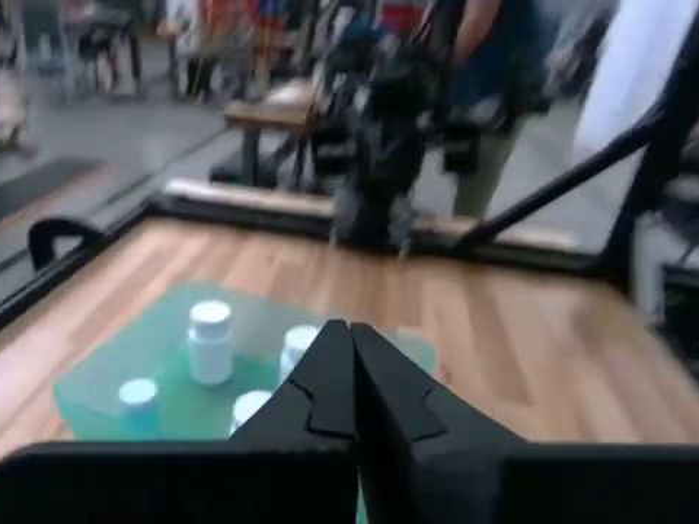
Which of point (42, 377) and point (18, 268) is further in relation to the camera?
point (18, 268)

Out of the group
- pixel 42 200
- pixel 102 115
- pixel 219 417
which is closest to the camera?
pixel 219 417

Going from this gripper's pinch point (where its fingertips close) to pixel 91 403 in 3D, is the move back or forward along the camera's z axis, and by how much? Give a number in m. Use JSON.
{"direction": "forward", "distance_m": 0.202}

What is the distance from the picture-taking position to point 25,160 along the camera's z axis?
10.969ft

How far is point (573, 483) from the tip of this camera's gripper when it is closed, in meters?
0.075

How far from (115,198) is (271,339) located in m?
2.808

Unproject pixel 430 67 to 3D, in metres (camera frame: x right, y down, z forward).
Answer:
(0.095, -0.232, 0.572)

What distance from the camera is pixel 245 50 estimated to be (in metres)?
3.864

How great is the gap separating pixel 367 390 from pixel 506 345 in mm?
516

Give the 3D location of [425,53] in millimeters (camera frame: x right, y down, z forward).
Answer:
(92, -256, 587)

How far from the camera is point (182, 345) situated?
47.6 centimetres

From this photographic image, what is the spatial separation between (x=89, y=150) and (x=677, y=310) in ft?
13.237

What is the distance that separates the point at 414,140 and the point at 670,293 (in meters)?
0.482

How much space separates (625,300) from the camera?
70.0 centimetres

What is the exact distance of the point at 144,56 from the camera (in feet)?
14.695

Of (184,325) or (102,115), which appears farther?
(102,115)

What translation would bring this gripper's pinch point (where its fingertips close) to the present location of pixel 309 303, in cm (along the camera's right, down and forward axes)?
(-5.2, 3.2, 47.8)

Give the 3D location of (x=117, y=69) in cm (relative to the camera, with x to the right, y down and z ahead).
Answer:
(-217.0, -180.3, 421.7)

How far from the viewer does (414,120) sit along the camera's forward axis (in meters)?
0.549

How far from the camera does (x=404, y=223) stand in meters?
0.727

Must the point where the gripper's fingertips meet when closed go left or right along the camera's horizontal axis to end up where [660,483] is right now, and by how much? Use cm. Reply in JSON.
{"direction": "right", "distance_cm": 2.3}

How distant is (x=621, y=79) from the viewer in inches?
147.13

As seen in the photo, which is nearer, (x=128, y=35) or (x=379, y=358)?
(x=379, y=358)

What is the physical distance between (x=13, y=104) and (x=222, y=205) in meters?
3.732

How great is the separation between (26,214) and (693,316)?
2.999 m

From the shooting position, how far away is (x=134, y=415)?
0.315 metres

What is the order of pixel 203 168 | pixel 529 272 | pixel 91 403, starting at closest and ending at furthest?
pixel 91 403 → pixel 529 272 → pixel 203 168
